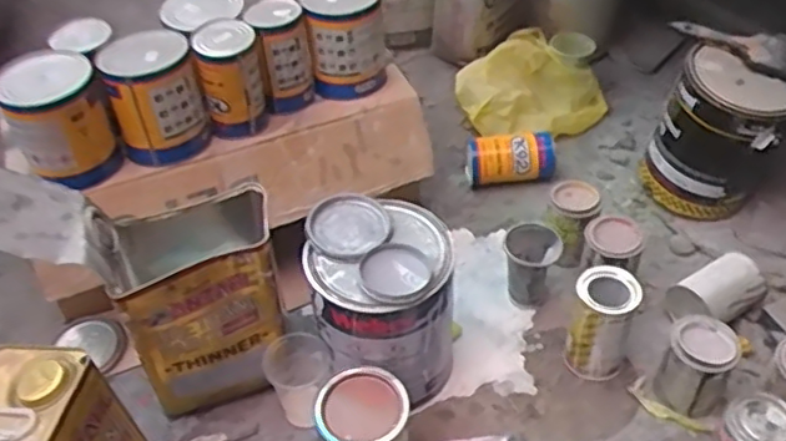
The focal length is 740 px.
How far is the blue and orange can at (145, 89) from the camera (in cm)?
89.1
